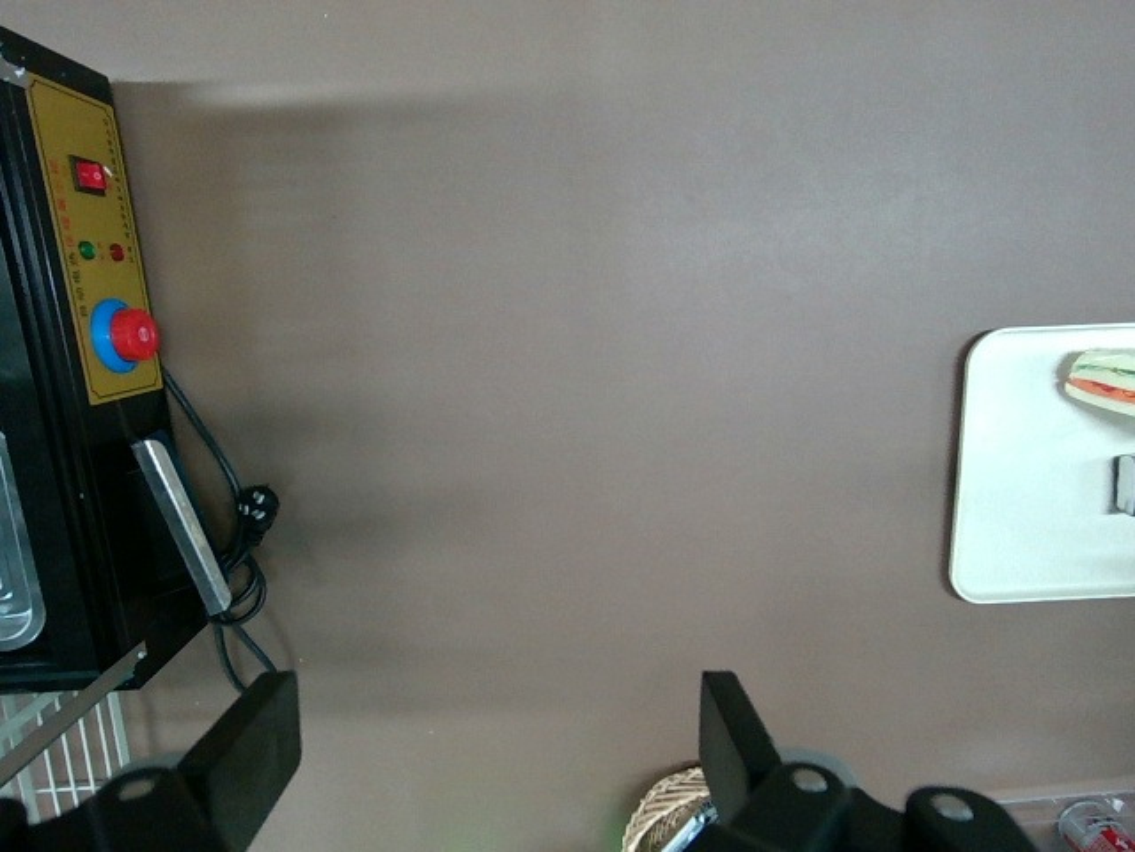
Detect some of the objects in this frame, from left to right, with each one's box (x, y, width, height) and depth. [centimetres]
- gray metal object: [0, 433, 46, 218]; 47.0 cm
- white wire rack: [0, 692, 129, 132]; 65.4 cm
- gray metal object: [0, 643, 147, 143]; 44.4 cm
- black control box: [0, 28, 206, 664]; 47.4 cm
- gray metal object: [131, 438, 101, 178]; 52.1 cm
- wicker basket: [622, 767, 94, 85]; 64.5 cm
- white tray: [951, 323, 184, 281]; 63.1 cm

